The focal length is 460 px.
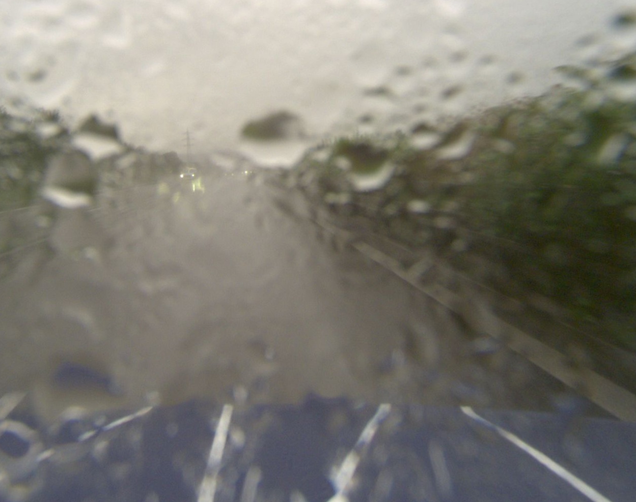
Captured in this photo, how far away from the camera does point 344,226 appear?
12.1 m

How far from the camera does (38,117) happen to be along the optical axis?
151 ft

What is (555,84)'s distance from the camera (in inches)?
173

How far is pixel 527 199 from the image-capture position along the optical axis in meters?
5.52

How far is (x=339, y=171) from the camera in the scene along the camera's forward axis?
44.1ft

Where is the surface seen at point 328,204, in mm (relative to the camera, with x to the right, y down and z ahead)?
(207, -1621, 16013)

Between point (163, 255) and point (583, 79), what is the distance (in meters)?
6.07

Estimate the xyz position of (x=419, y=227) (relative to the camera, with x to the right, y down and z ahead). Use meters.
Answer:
(1.62, -0.45, 8.40)

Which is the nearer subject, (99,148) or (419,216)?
(419,216)

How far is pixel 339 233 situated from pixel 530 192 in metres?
6.40

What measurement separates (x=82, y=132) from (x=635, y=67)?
196ft

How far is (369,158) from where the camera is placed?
1205 cm

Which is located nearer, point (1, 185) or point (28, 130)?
point (1, 185)

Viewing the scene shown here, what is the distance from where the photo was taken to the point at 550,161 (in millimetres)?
5288

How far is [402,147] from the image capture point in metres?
14.6

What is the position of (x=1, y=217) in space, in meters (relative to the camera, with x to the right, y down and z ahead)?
(-11.45, -1.07, 14.96)

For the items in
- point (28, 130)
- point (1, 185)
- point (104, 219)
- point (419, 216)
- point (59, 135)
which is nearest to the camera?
point (419, 216)

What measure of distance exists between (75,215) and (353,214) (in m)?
10.1

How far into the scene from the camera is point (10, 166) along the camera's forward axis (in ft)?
108

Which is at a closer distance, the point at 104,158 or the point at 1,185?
the point at 1,185

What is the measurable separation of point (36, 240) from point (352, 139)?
31.9 feet

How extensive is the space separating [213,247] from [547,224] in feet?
17.7

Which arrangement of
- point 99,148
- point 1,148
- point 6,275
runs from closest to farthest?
point 6,275
point 1,148
point 99,148
